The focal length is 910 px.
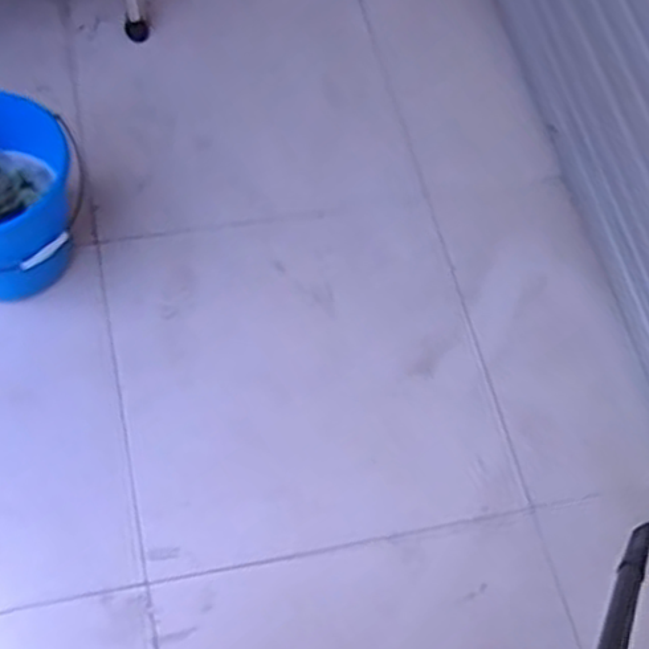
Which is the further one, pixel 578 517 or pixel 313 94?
pixel 313 94

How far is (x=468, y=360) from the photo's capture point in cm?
157.7

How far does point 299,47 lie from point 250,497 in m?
0.887

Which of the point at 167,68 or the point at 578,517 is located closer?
the point at 578,517

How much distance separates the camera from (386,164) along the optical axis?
1720mm

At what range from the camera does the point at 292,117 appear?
169.6 centimetres

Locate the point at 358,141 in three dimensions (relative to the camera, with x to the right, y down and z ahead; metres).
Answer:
(0.062, -0.342, 1.720)

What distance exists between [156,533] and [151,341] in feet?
1.073

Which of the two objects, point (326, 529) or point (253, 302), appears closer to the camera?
point (326, 529)

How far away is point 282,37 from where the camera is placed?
1.776 metres

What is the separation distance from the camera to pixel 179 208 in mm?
1604

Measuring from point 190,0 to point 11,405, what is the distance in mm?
914

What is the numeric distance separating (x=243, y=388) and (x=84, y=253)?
368 millimetres

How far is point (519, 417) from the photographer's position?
1.532m

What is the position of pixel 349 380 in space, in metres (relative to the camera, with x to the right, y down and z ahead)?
(0.041, 0.095, 1.533)

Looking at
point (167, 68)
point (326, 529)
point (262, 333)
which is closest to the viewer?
point (326, 529)

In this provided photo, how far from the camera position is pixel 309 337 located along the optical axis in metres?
1.552

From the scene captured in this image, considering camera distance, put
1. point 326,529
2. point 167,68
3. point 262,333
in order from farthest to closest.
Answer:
point 167,68, point 262,333, point 326,529

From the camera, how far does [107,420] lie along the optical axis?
4.702 feet

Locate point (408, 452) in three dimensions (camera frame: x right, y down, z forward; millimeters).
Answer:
(136, 207, 1480)

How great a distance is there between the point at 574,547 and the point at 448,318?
0.438 metres

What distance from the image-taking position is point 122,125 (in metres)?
1.666

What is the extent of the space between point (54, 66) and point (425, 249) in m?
0.789
